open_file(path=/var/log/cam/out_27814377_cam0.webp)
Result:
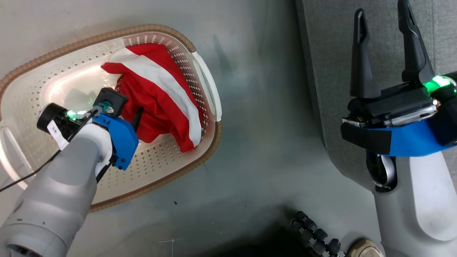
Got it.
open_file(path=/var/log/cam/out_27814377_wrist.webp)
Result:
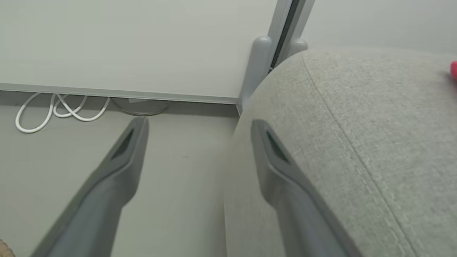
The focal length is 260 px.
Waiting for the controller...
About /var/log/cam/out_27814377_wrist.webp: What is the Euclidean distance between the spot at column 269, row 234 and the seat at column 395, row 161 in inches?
Between the spot at column 269, row 234 and the seat at column 395, row 161, the distance is 4 inches.
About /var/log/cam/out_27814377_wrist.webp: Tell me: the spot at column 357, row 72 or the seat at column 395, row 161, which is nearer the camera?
Comparing how far the spot at column 357, row 72 and the seat at column 395, row 161 are from the camera, the nearer is the seat at column 395, row 161.
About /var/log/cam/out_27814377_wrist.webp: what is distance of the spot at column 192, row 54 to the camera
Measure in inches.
The spot at column 192, row 54 sits 21 inches from the camera.
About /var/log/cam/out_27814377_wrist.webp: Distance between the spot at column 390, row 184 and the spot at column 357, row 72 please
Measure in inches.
From the spot at column 390, row 184 to the spot at column 357, row 72 it is 5 inches.
